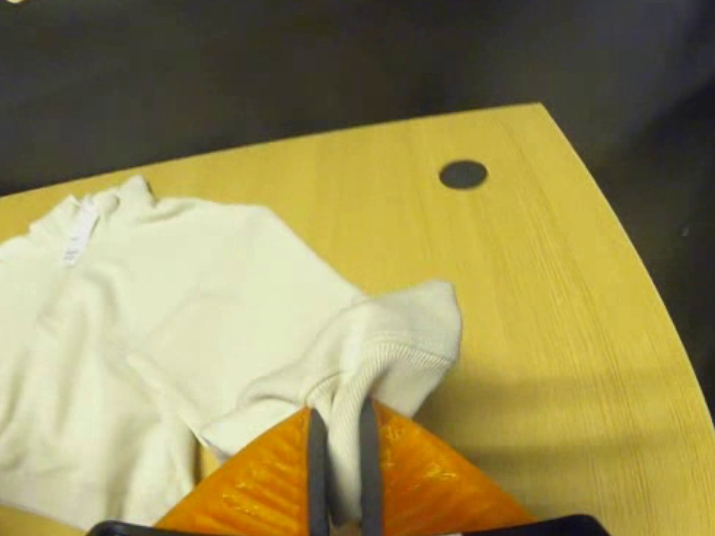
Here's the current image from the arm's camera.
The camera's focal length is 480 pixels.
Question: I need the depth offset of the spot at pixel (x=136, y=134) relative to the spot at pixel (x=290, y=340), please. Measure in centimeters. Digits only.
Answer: 25.5

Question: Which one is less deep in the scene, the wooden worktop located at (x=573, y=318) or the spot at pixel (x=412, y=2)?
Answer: wooden worktop located at (x=573, y=318)

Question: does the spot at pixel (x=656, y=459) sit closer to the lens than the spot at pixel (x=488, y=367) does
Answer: yes

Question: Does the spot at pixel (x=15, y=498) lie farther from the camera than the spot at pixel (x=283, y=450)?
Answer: yes

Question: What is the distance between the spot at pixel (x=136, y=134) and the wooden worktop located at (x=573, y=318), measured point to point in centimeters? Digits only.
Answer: 66.6

